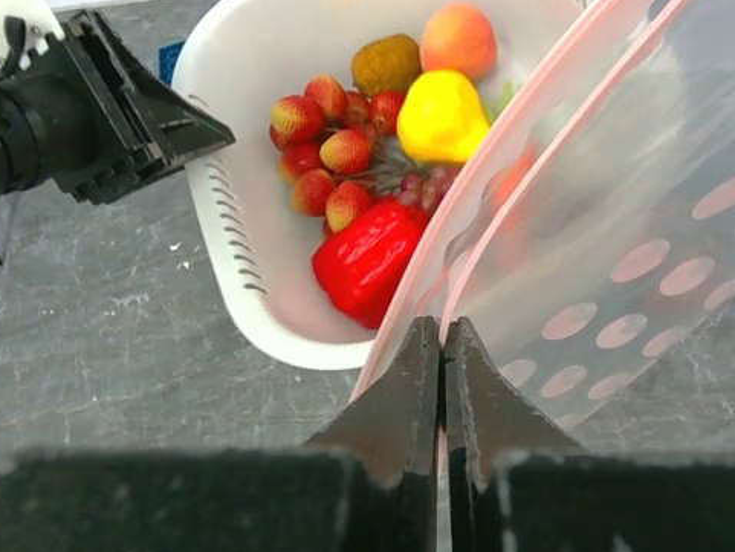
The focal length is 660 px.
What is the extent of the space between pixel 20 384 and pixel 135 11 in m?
0.46

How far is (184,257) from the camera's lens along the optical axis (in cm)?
60.4

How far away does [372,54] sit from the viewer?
1.837 ft

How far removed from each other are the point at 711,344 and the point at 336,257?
271 millimetres

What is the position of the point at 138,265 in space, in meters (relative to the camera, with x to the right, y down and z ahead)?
(-0.200, -0.010, 0.614)

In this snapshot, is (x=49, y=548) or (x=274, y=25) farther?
(x=274, y=25)

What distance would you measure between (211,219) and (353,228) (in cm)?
9.7

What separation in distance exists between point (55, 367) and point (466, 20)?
0.44 metres

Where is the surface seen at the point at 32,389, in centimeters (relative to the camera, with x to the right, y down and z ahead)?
(-27.0, 9.2, 57.8)

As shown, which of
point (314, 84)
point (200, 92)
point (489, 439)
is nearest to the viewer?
point (489, 439)

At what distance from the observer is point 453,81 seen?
0.51 m

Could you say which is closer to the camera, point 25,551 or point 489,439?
point 25,551

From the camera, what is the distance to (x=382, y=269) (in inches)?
17.83

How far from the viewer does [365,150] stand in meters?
0.52

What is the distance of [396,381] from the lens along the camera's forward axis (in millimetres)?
105

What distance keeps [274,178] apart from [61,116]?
0.588ft

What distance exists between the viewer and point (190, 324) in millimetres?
567

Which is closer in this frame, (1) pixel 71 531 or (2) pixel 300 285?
(1) pixel 71 531

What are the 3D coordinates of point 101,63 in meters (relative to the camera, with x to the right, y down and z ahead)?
(-0.152, -0.123, 0.399)

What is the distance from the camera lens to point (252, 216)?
1.567 ft

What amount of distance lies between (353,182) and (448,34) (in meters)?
0.15

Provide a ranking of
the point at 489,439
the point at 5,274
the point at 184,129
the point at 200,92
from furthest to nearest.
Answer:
the point at 5,274 > the point at 200,92 > the point at 184,129 > the point at 489,439

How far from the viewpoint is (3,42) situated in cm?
37.8
